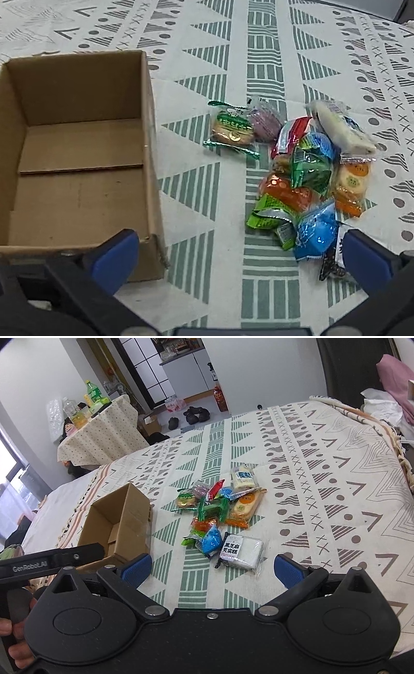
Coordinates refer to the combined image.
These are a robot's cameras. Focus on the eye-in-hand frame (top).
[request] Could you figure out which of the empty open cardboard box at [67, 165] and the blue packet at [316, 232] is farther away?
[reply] the empty open cardboard box
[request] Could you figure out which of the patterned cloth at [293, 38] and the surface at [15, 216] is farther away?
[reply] the patterned cloth at [293, 38]
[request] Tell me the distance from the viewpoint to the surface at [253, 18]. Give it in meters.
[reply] 0.573 m
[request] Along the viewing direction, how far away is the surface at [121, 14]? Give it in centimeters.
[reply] 55.1 cm
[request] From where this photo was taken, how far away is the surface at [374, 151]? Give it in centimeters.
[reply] 35.4 cm
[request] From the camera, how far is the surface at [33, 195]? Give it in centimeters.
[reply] 31.4 cm
